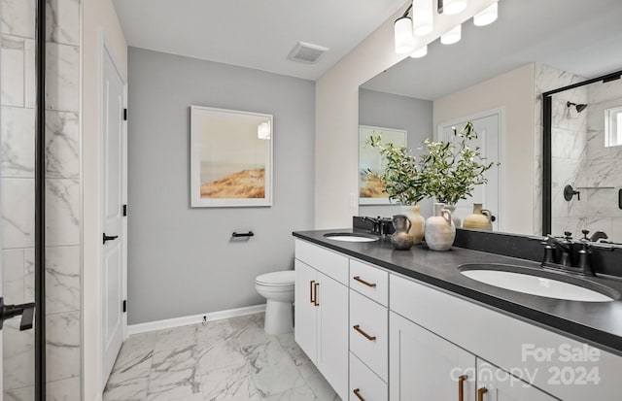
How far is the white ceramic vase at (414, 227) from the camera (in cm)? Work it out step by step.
Edges: (402, 205), (418, 243)
Physical span ≈ 23.4 cm
Apparent span = √((418 - 402)² + (243 - 205)²) = 41 px
Focal length ≈ 310 px
Distance from the camera = focal length · physical span / apparent span = 310 · 23.4 / 41 = 176.9 cm
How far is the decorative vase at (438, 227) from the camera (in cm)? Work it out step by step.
Edges: (441, 203), (438, 251)
Physical span ≈ 24.0 cm
Apparent span = √((441 - 438)² + (251 - 203)²) = 48 px
Distance from the camera = focal length · physical span / apparent span = 310 · 24.0 / 48 = 155.0 cm
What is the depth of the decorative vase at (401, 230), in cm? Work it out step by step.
Edges: (402, 214), (401, 250)
Physical span ≈ 19.0 cm
Apparent span = √((402 - 401)² + (250 - 214)²) = 36 px
Distance from the camera = focal length · physical span / apparent span = 310 · 19.0 / 36 = 163.6 cm
